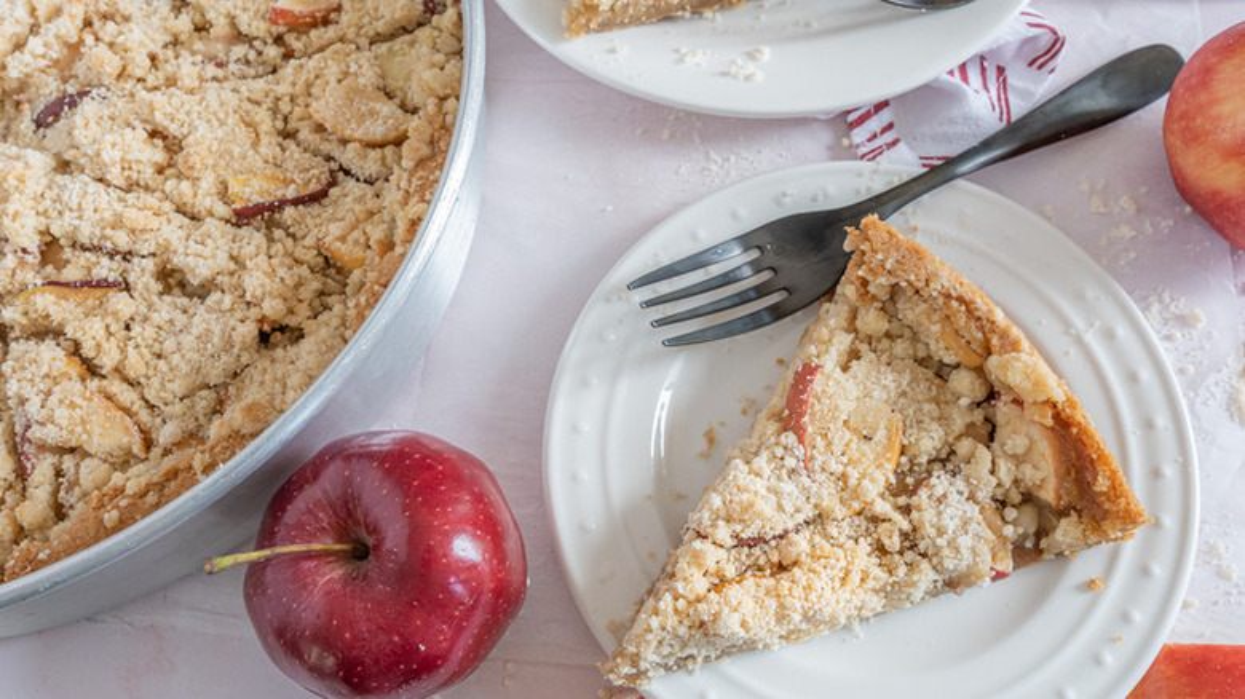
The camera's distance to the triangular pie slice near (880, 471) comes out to 0.413 m.
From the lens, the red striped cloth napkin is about 0.458 m away.
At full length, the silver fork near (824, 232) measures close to 0.168 m.
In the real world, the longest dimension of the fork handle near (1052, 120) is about 0.104 m.
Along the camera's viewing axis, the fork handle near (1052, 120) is 0.455 m out.
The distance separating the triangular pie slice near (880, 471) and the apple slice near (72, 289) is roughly 0.222 m.
